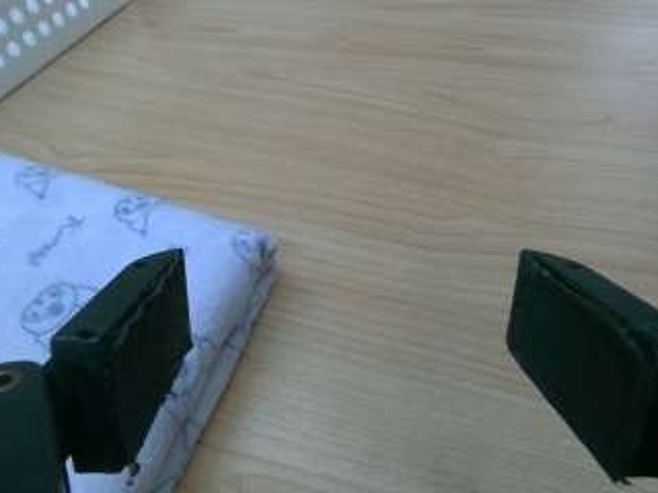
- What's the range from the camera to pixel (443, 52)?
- 29.0 cm.
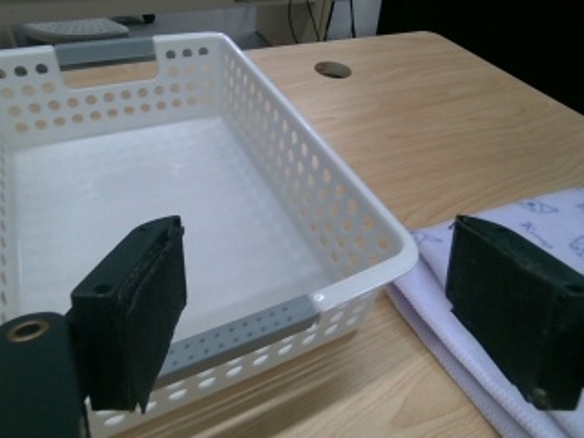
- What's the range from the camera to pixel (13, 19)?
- 110.1 cm.
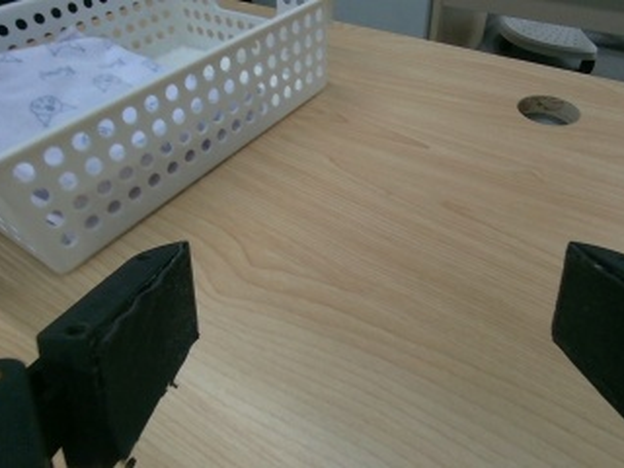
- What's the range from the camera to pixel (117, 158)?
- 23.9 cm.
